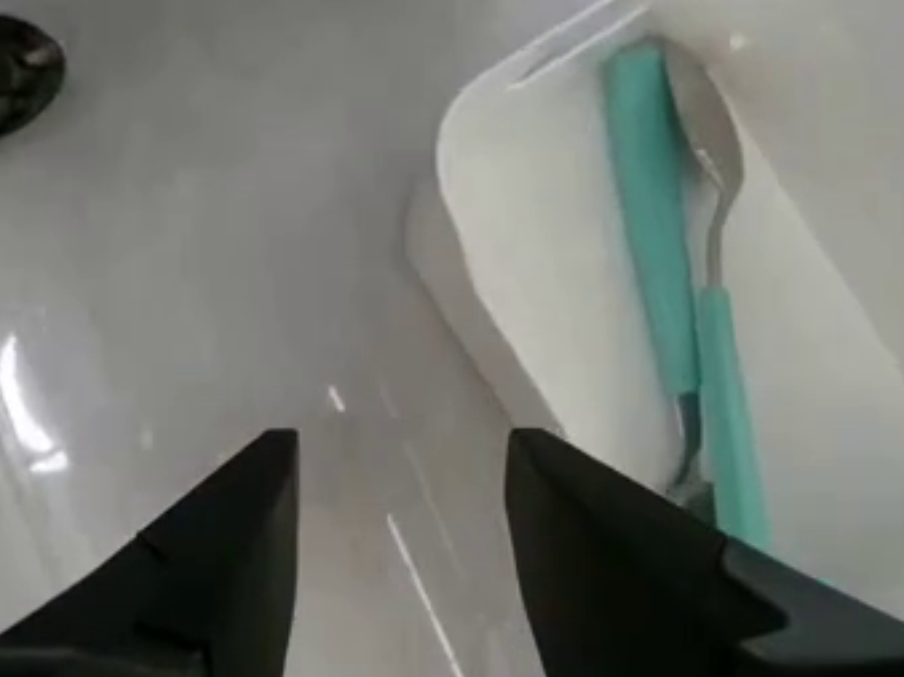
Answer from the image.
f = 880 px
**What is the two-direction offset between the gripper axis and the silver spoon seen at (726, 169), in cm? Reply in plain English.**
10.9 centimetres to the right and 0.7 centimetres up to line up with the silver spoon seen at (726, 169).

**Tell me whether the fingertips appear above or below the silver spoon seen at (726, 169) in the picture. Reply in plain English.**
The fingertips appear below the silver spoon seen at (726, 169) in the picture.

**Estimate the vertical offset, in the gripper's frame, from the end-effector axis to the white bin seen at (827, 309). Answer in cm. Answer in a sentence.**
In the gripper's frame, the vertical correction needed to align with the white bin seen at (827, 309) is 4.2 centimetres down.

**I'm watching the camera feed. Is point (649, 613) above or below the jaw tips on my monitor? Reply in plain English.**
In the photo, point (649, 613) is below the jaw tips.

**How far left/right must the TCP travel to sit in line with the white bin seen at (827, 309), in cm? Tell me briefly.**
About 15.5 centimetres to the right, I think.

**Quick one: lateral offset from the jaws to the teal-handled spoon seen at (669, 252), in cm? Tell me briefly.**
About 9.3 centimetres to the right.

